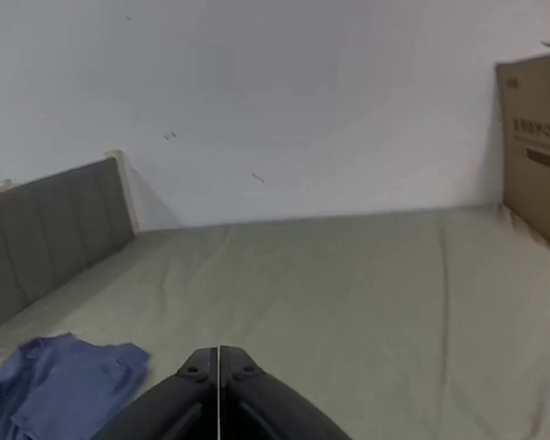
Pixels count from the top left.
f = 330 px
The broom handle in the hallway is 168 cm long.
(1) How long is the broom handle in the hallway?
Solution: The broom handle in the hallway is 168 cm long.
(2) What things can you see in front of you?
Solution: I can see a blue piece of clothing or cloth, a grey padded panel, a cardboard box, a pale cloth-covered surface, a white wall and my black gripper.
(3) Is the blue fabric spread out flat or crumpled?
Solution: The blue fabric is lying crumpled.
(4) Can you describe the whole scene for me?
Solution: A wide surface covered in pale greenish-grey cloth stretches back to a white wall with a few dark marks on it. A grey padded panel stands along the left with blue fabric lying in front of it, and part of a cardboard box is visible on the right. The black fingers of my gripper point in from the bottom edge.
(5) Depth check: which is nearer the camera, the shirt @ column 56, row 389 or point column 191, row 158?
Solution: The shirt @ column 56, row 389, it seems.
